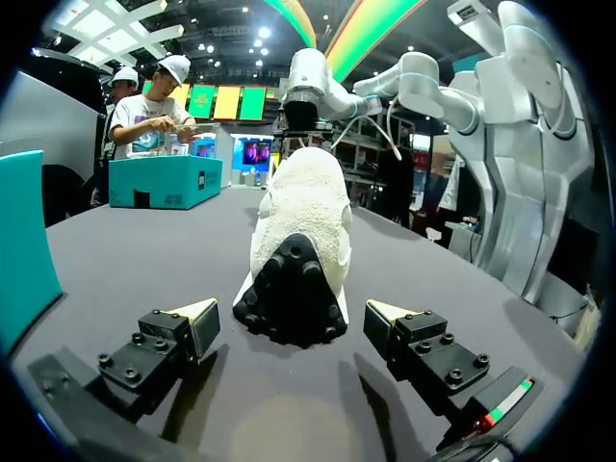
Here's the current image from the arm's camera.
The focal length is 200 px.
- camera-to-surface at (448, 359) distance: 4 cm.
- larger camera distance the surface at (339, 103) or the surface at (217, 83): The surface at (217, 83).
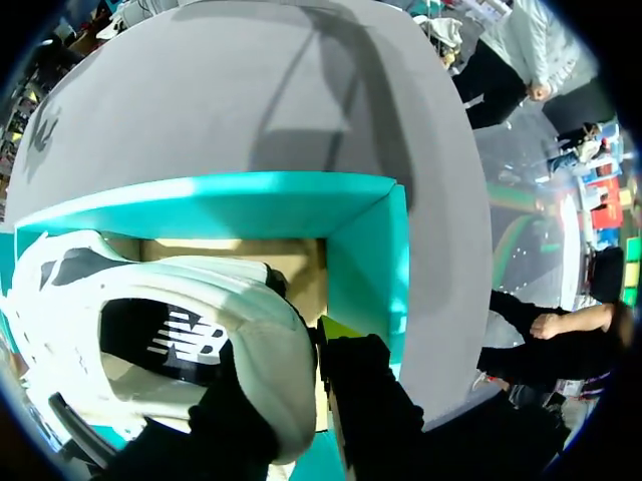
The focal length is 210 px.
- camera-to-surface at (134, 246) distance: 18 cm.
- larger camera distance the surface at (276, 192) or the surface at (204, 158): The surface at (204, 158).
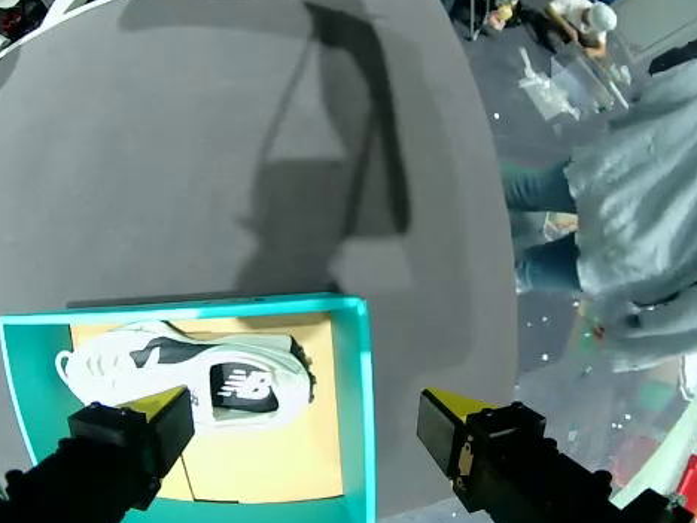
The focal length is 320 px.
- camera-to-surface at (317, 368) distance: 36 cm.
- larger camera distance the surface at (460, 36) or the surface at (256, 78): The surface at (460, 36).
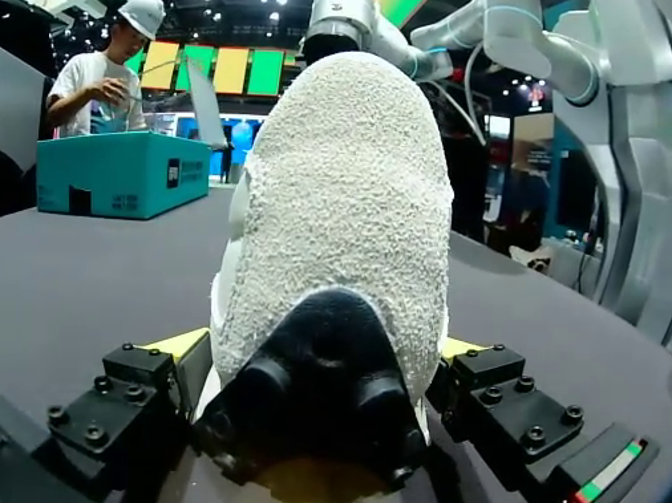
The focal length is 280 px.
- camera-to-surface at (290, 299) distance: 6 cm.
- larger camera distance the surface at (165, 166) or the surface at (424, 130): The surface at (165, 166).
